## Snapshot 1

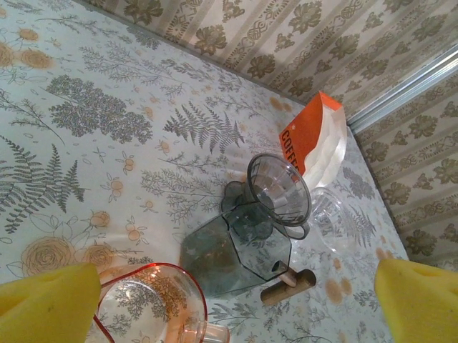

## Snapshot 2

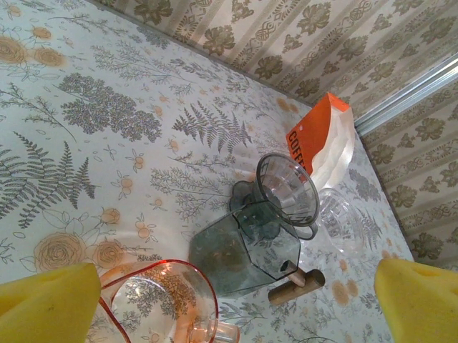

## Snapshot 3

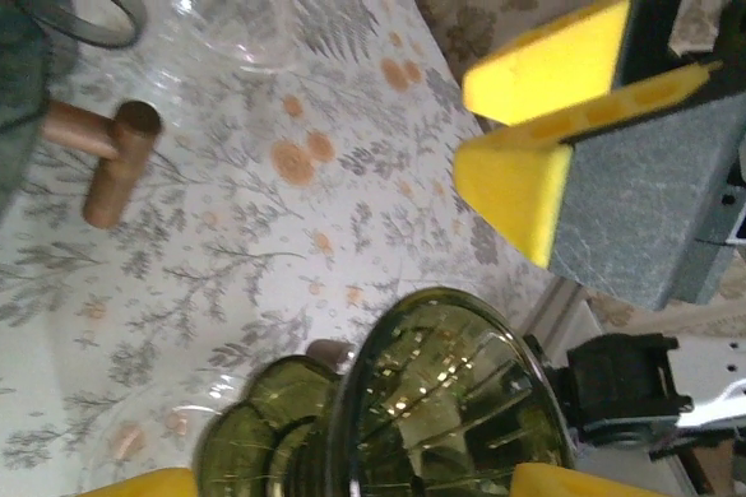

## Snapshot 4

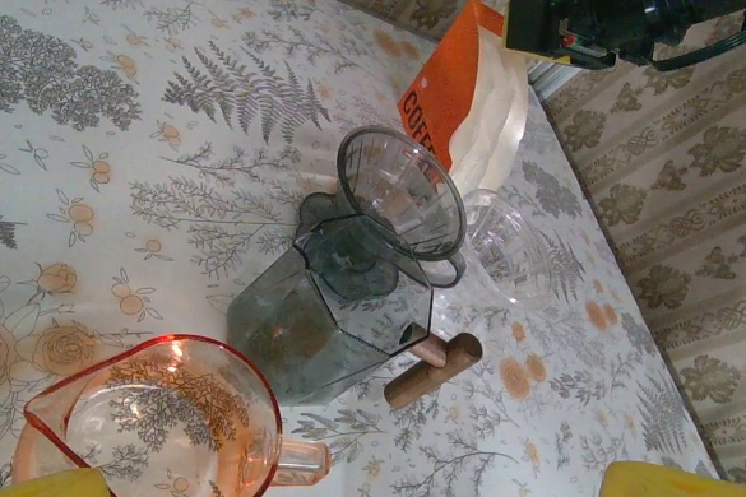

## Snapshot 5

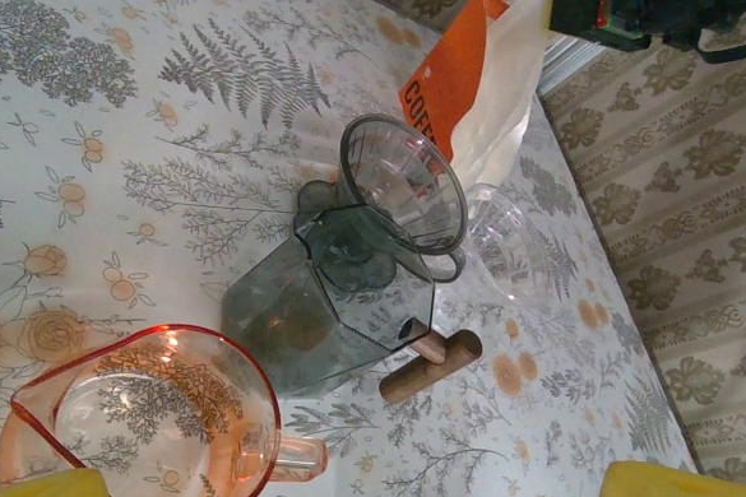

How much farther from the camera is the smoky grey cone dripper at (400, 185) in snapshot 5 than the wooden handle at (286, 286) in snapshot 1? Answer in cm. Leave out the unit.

6.0

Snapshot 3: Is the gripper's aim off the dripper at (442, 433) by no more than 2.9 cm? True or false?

False.

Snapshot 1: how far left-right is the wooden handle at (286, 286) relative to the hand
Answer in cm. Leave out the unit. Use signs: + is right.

6.0

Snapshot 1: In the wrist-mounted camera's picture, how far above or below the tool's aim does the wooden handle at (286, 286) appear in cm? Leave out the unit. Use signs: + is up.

-18.0

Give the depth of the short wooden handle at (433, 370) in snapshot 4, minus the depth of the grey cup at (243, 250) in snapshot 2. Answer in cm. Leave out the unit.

4.7

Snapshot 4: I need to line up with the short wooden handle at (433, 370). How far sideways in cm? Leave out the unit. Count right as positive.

5.1

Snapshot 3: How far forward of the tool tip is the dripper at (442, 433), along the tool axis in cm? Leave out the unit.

7.2

